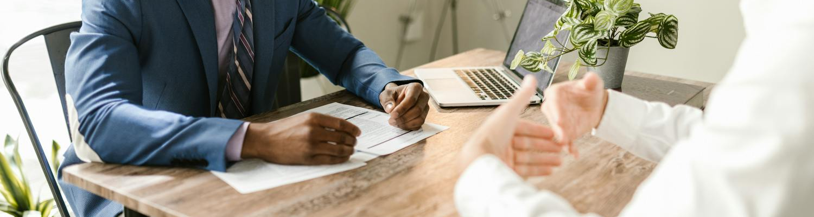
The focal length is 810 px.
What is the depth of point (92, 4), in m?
1.141
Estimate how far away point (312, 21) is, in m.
1.490
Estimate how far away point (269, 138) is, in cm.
101.2
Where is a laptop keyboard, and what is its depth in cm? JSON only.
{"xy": [487, 83], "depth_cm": 145.0}
